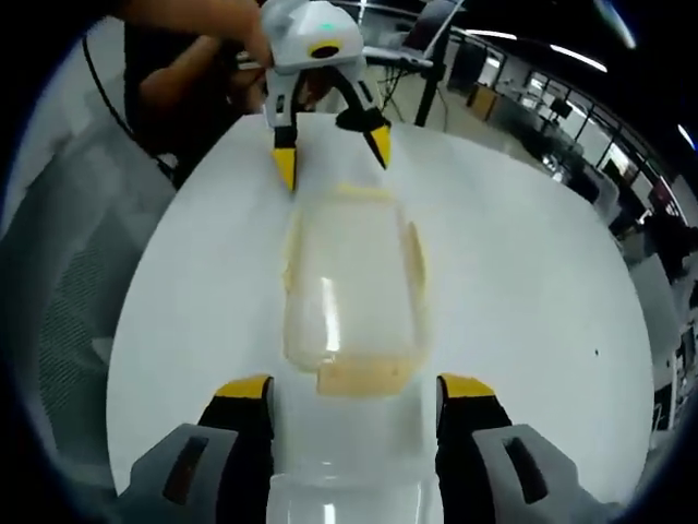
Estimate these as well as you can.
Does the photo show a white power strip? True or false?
False
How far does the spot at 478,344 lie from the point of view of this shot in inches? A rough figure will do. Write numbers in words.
Seven inches
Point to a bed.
No bed visible
